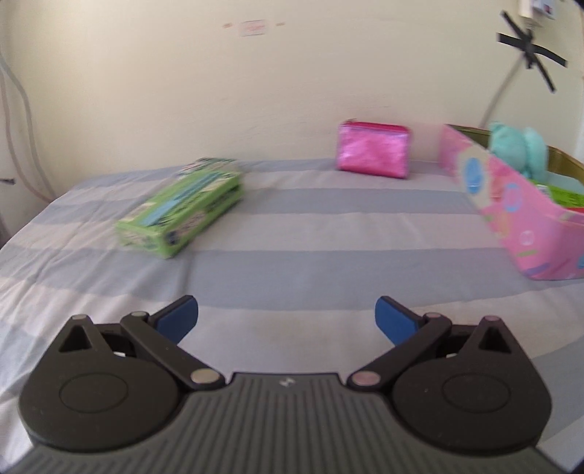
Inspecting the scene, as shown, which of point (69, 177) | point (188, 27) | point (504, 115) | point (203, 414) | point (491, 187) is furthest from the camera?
point (69, 177)

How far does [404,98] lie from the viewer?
1.165 ft

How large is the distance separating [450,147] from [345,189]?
188mm

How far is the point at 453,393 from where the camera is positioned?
0.048 m

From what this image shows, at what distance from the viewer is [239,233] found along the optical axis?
0.820 ft

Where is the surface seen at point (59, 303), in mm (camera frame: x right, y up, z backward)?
(-204, -62, -178)

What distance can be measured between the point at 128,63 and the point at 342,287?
0.454 m

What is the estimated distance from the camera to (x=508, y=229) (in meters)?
0.197

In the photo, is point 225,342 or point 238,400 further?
point 225,342

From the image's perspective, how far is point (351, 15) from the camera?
286 millimetres

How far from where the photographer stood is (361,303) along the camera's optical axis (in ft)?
0.572

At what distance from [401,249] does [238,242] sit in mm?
141

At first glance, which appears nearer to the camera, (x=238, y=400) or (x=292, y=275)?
(x=238, y=400)

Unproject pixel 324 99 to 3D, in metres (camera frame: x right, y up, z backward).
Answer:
(0.058, 0.202, -0.368)

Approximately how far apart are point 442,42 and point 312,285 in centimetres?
41.3

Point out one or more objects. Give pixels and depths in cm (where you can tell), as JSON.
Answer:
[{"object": "long green box", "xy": [182, 208], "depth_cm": 23.8}, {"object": "teal plush toy", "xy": [518, 145]}, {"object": "pink biscuit tin", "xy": [511, 204], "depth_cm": 19.1}, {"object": "striped bed cover", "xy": [310, 233], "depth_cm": 24.3}, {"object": "shiny pink pouch", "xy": [372, 149], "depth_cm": 33.4}]

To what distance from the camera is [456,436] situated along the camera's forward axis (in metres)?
0.035

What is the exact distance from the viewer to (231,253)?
8.94 inches
